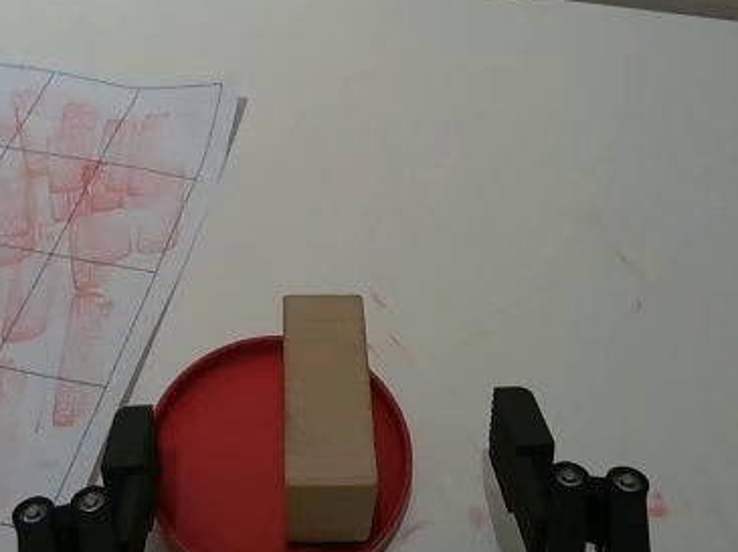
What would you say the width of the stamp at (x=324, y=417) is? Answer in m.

0.017

